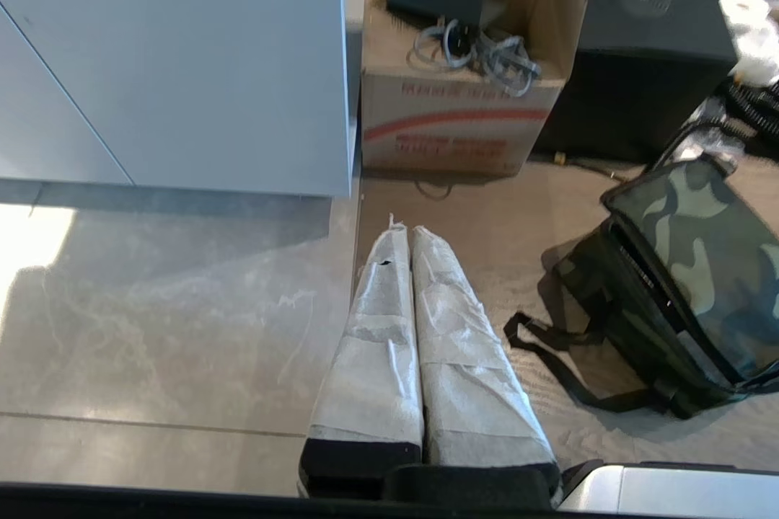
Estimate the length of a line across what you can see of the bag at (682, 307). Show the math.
Physical span ~ 35.2 cm
Opposite edges: (576, 397), (771, 232)
Span in the image = sqrt((771 - 576)**2 + (397 - 232)**2) = 255 px
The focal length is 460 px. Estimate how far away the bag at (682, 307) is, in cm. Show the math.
Depth = focal length * physical span / span in the image = 460 * 35.2 / 255 = 63.5 cm
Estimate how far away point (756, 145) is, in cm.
91.6
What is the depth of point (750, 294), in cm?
60.8
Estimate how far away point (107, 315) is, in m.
0.748
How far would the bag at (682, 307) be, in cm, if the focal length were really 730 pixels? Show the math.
Depth = focal length * physical span / span in the image = 730 * 35.2 / 255 = 100.8 cm
